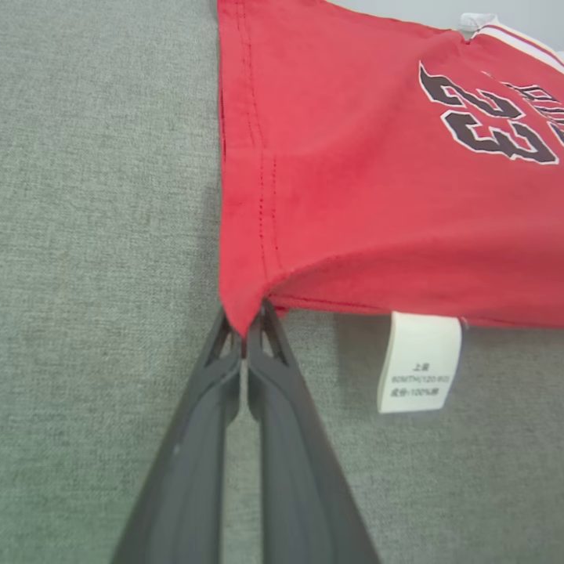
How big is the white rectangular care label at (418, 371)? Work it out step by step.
Physical size ≈ 3.2 cm
Endpoints: (411, 411), (429, 316)
Size in pixels = sqrt((429 - 411)^2 + (411 - 316)^2) = 97 px
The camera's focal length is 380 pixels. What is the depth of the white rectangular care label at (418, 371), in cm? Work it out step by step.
Depth = focal length * physical size / size in pixels = 380 * 3.2 / 97 = 12.5 cm
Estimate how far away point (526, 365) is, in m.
0.155
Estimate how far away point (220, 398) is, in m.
0.075
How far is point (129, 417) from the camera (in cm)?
11.6
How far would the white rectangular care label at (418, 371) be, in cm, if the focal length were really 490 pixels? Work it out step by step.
Depth = focal length * physical size / size in pixels = 490 * 3.2 / 97 = 16.2 cm
